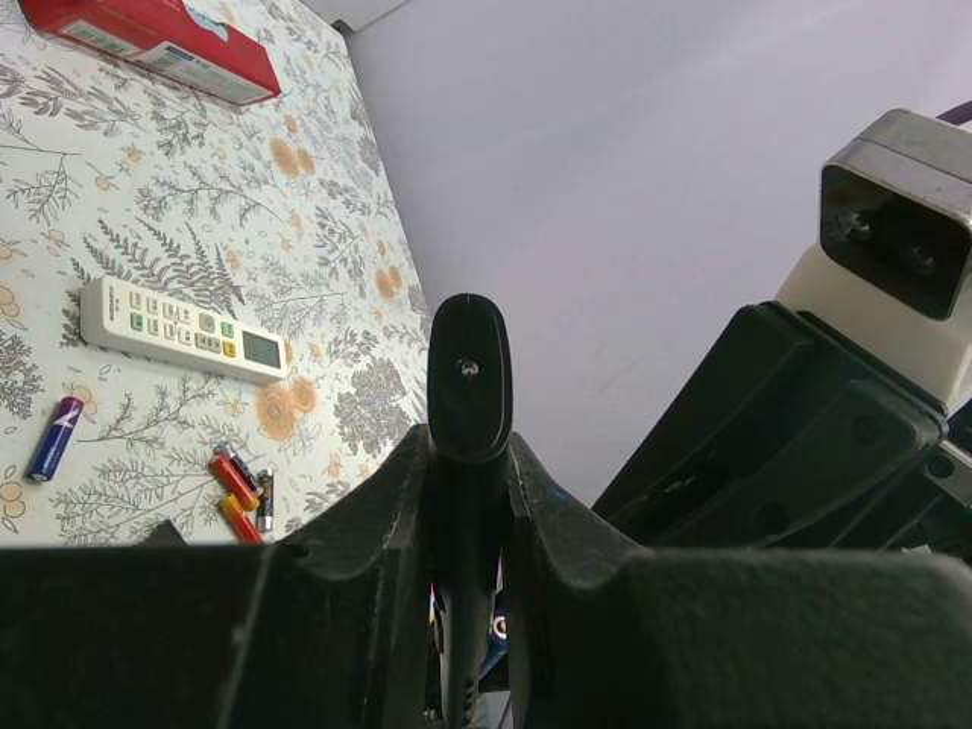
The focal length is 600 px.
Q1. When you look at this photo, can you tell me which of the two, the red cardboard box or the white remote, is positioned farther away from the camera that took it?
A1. The red cardboard box.

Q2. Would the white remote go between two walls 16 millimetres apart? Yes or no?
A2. No.

